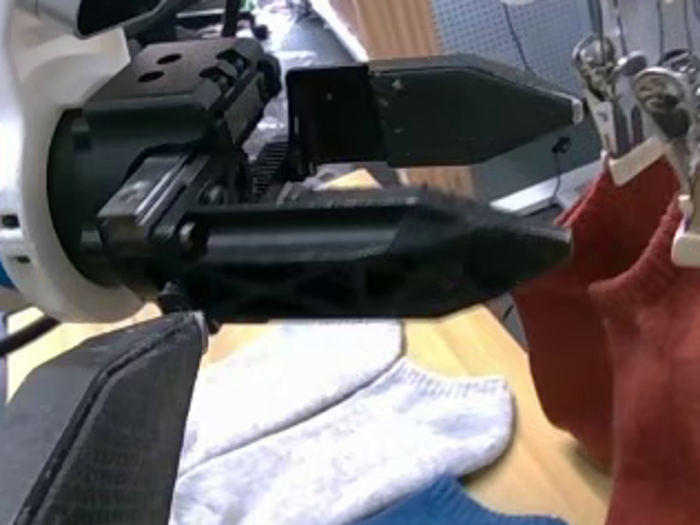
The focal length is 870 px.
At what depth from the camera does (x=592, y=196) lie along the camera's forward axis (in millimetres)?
292

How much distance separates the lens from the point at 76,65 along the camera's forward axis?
8.15 inches

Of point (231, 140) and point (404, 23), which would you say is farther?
point (404, 23)

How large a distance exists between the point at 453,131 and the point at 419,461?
0.233m

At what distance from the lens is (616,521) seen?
1.049 ft

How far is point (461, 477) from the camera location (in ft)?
1.370

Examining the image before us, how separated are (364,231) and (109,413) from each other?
9.2 cm

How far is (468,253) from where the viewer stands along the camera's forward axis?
162 mm

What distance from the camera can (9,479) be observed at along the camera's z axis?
0.069m

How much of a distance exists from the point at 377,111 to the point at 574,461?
0.791 ft

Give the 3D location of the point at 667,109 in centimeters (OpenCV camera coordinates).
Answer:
(8.4, -4.0, 22.0)

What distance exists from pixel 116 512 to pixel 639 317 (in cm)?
23.7

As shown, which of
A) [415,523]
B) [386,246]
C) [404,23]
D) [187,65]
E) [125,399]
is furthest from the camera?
[404,23]

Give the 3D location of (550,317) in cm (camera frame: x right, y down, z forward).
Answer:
(8.0, 2.2, 34.0)

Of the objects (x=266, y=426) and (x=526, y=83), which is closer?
(x=526, y=83)

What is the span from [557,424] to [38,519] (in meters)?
0.338

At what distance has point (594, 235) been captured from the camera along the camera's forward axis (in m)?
0.301

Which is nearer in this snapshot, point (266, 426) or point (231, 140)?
point (231, 140)

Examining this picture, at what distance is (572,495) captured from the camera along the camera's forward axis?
0.391 meters

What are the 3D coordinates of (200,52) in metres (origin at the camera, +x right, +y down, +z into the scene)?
(-0.038, -0.054, 0.226)

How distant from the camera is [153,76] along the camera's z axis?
21.4 cm

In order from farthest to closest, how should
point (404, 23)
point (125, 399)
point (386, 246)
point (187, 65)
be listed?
1. point (404, 23)
2. point (187, 65)
3. point (386, 246)
4. point (125, 399)

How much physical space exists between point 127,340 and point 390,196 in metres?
0.084
